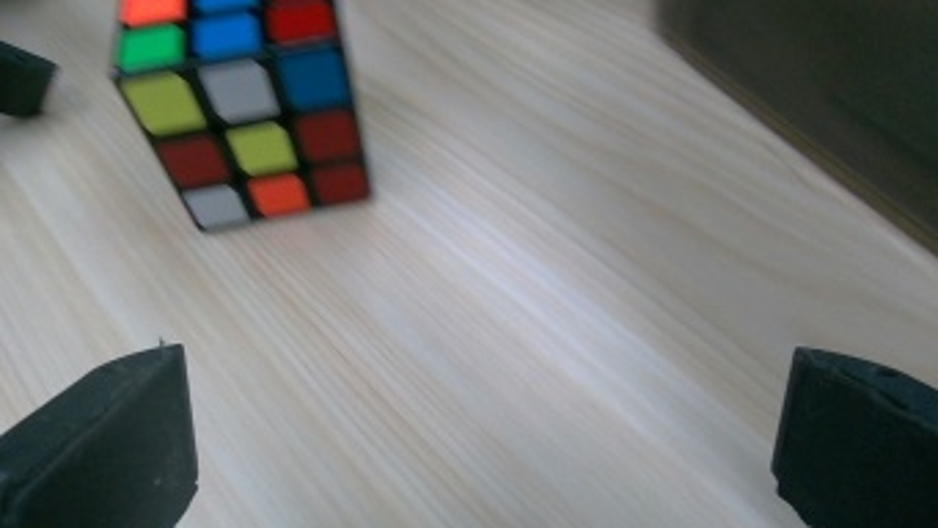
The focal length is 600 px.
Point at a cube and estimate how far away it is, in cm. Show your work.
Pixel: (237, 108)
Edge pixels: (138, 118), (346, 80)
Size in pixels = √((346 - 138)² + (118 - 80)²) = 211 px
True size ≈ 5.3 cm
Depth = focal length × true size / size in pixels = 600 × 5.3 / 211 = 15.1 cm
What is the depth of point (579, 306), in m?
0.17
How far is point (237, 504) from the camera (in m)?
0.14
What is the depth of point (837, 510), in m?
0.08
